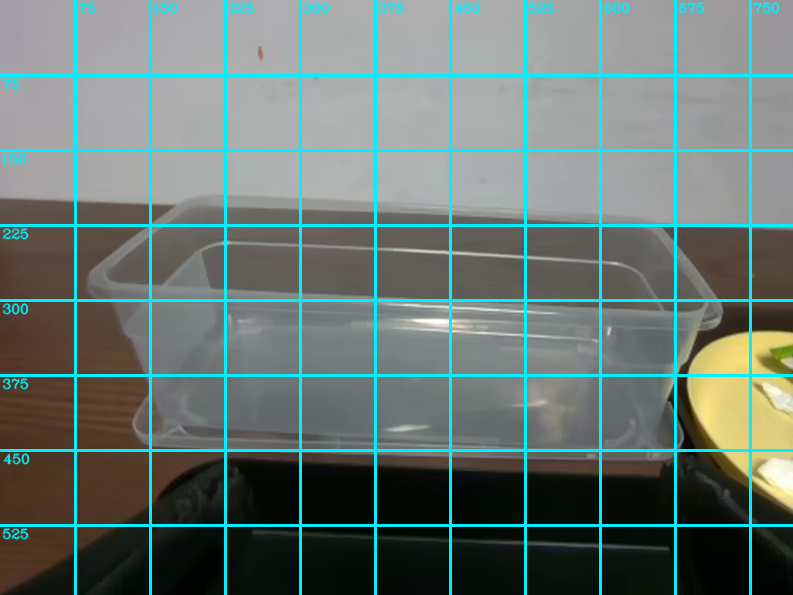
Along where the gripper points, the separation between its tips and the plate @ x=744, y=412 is 21 centimeters.
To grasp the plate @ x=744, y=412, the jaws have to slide right.
